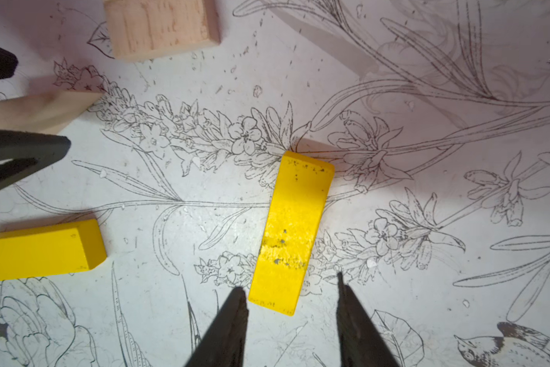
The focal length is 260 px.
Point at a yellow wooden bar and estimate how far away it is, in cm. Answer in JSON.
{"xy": [305, 175], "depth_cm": 14.4}
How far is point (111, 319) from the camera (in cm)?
19.8
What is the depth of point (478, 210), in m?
0.149
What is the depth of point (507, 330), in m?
0.158
